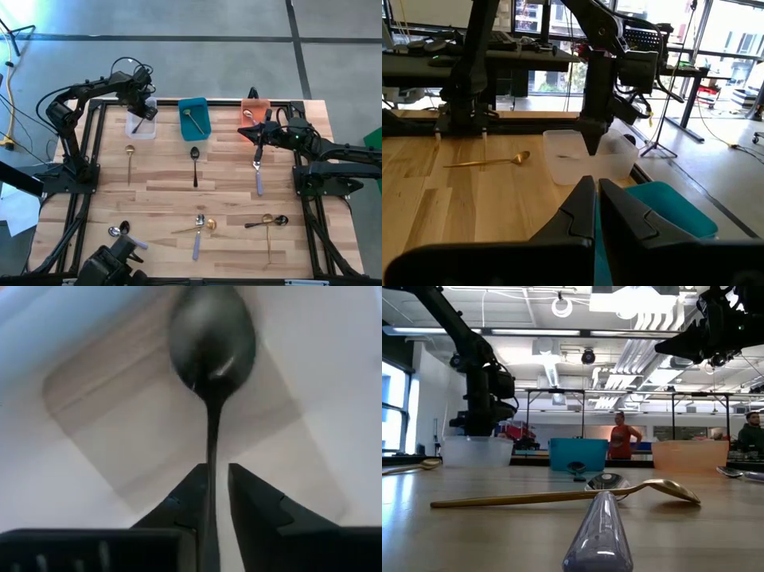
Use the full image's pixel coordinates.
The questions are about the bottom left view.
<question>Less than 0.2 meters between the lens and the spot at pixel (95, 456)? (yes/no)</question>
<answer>yes</answer>
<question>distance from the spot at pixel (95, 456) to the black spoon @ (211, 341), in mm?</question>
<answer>80 millimeters</answer>
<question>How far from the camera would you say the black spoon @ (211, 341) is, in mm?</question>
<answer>116 millimeters</answer>
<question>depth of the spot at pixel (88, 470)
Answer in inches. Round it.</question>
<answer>5 inches</answer>
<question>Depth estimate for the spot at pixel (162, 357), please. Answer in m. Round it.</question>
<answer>0.12 meters</answer>
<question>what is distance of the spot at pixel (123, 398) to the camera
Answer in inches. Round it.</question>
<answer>5 inches</answer>
